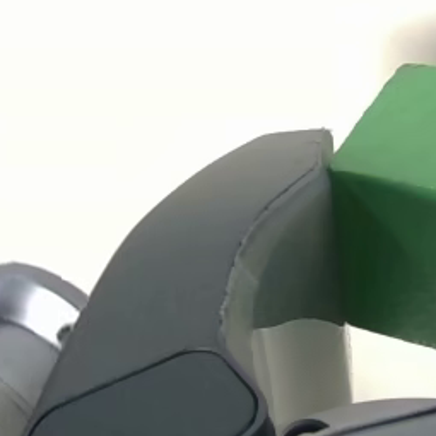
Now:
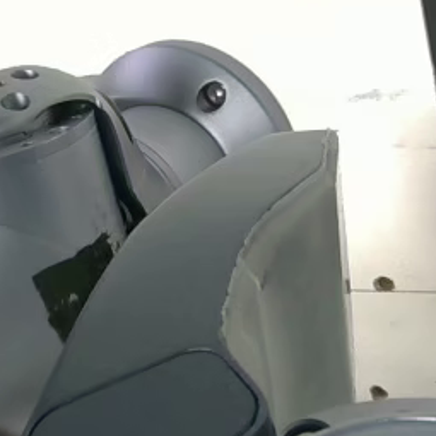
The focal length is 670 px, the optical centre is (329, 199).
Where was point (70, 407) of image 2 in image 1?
on the gripper
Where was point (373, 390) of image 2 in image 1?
out of view
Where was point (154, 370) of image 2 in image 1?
on the gripper
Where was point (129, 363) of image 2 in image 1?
on the gripper
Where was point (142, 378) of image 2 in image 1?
on the gripper
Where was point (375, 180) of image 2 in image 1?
hidden
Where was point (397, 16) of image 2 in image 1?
hidden
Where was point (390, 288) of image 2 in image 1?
out of view
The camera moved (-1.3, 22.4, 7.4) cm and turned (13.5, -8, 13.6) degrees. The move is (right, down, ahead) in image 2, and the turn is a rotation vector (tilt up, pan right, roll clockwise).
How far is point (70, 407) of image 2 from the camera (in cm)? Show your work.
In image 1: it moves with the camera, so can't triangulate
Estimated depth ≈ 7.2 cm
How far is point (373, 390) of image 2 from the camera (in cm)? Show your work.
In image 1: out of view, so can't triangulate
Estimated depth ≈ 33.8 cm
